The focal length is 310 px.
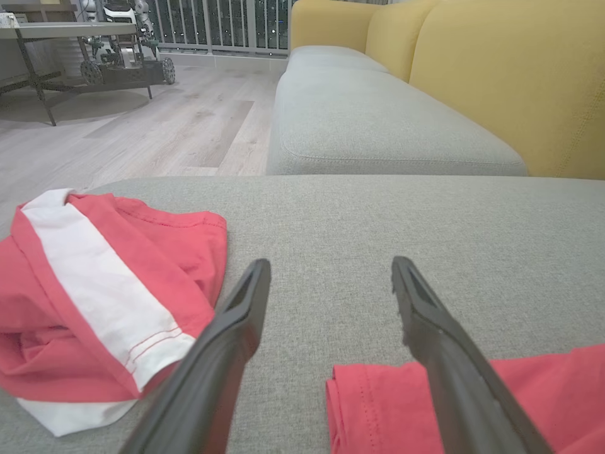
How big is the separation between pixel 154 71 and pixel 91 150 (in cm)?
140.9

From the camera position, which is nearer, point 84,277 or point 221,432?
point 221,432

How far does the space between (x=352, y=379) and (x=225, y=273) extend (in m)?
0.131

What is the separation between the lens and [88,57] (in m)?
2.481

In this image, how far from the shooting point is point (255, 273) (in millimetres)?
97

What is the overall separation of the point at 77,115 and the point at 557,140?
2.302 metres

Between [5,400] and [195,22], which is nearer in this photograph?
[5,400]

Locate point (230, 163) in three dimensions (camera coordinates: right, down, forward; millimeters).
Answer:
(-305, -272, 1343)

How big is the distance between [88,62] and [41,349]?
288.7cm

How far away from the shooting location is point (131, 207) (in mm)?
280

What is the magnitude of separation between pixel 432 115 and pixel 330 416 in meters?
0.772

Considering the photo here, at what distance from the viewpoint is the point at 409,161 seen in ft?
1.967

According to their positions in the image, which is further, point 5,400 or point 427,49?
point 427,49

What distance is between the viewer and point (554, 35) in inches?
23.42

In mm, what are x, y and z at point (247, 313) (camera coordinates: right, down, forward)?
(-14, 23, 85)

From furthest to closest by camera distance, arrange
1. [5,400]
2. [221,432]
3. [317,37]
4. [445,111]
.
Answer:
[317,37]
[445,111]
[5,400]
[221,432]

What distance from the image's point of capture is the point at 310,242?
0.949 ft

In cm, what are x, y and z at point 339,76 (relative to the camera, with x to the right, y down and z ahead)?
(13.8, -55.7, 111.6)

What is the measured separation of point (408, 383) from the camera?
17.5 centimetres

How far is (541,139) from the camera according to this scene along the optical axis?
63.2 cm

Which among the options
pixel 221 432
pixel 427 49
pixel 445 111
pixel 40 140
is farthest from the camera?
pixel 40 140

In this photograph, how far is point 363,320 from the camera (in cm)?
21.7

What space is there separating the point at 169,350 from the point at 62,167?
4.854ft
